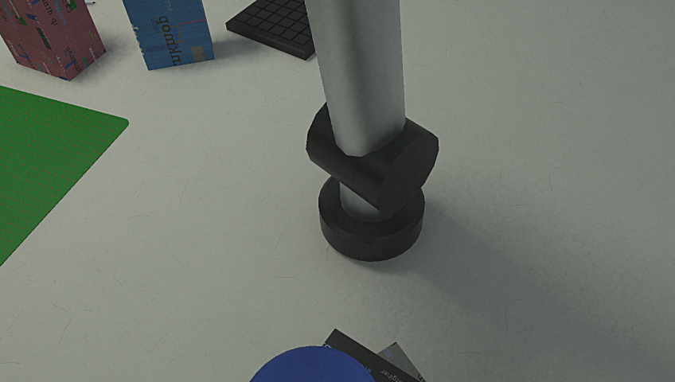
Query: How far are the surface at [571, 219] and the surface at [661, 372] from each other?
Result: 14.8 cm
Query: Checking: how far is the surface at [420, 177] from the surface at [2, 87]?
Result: 53.9 cm
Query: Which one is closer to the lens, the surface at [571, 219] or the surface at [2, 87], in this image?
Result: the surface at [571, 219]
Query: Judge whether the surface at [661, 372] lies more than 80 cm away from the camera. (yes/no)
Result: no
